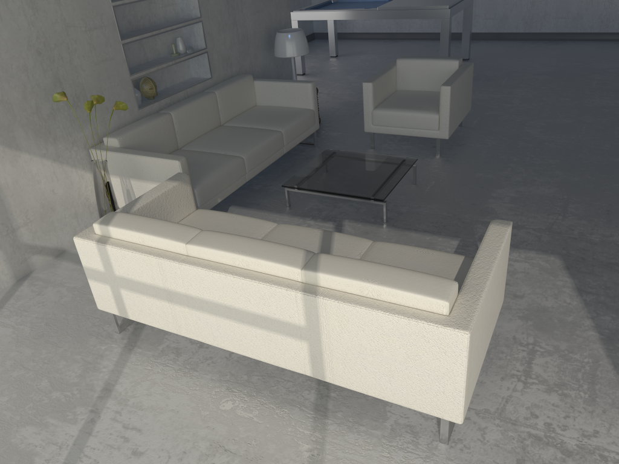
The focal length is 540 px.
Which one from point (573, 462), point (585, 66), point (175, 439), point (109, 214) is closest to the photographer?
point (573, 462)

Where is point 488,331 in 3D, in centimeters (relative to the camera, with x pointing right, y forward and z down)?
(73, 219, 41)

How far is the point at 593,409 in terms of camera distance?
84.9 inches

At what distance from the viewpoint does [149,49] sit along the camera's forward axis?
4.33m

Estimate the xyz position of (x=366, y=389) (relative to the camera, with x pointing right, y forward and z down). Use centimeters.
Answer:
(22, 211, 62)

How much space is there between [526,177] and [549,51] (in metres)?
4.26

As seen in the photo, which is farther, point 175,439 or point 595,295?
point 595,295

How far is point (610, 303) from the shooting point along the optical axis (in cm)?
271

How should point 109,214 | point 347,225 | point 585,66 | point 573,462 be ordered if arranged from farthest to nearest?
point 585,66, point 347,225, point 109,214, point 573,462

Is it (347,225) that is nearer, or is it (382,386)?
(382,386)

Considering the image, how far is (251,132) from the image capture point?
4.33 meters

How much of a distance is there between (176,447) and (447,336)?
119 centimetres

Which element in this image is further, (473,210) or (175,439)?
(473,210)

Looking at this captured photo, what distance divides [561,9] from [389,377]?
7510 mm

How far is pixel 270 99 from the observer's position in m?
4.94

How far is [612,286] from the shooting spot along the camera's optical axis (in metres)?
2.83

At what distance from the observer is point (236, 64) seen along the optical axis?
503 cm

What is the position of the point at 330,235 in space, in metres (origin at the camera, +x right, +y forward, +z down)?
(0.11, 2.79, 0.02)

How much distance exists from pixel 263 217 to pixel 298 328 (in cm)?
181

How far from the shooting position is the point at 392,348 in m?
1.94

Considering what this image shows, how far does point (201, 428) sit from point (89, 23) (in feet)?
9.03

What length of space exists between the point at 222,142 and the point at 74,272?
146cm

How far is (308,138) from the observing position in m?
5.19
